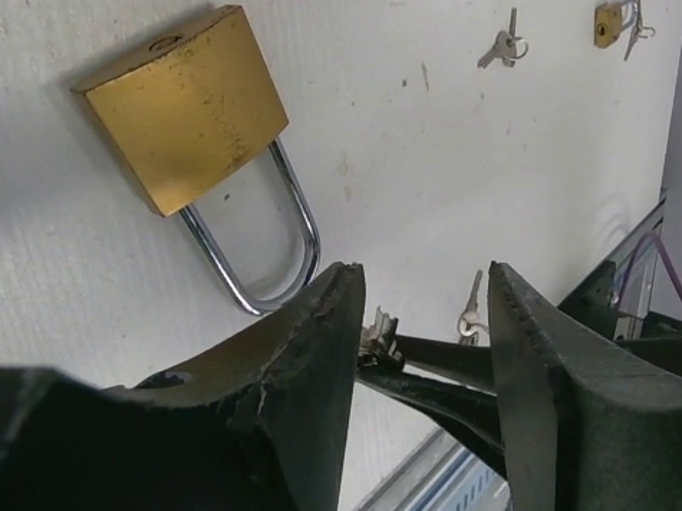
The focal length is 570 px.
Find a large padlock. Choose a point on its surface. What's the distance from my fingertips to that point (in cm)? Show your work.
Where the fingertips would meet: pixel (423, 273), depth ≈ 14.9 cm
Large padlock: pixel (187, 106), depth ≈ 16.8 cm
Forward = object depth - fingertip depth = 16.8 - 14.9 = 1.9 cm
Right of the fingertips ≈ -7.1 cm
Down from the fingertips ≈ -4.7 cm
Total distance = √(forward² + right² + down²) = √(1.9² + (-7.1)² + (-4.7)²) = 8.7 cm
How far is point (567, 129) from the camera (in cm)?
43.8
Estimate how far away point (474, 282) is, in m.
0.371
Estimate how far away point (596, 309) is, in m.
0.538
